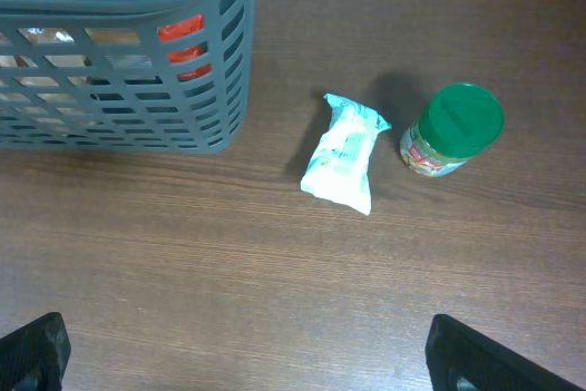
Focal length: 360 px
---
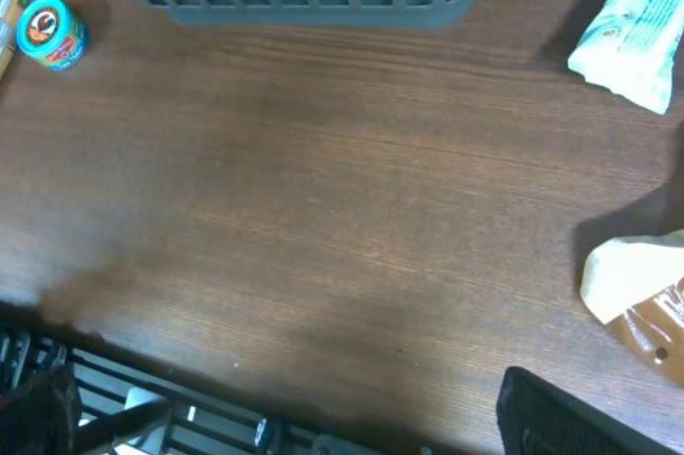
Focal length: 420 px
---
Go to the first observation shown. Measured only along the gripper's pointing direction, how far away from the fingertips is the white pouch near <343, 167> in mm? 276
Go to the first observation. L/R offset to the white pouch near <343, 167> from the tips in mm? right 95
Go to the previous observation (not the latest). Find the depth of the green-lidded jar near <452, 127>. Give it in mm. 323
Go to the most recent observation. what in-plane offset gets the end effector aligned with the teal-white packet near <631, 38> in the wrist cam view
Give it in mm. right 243, up 74
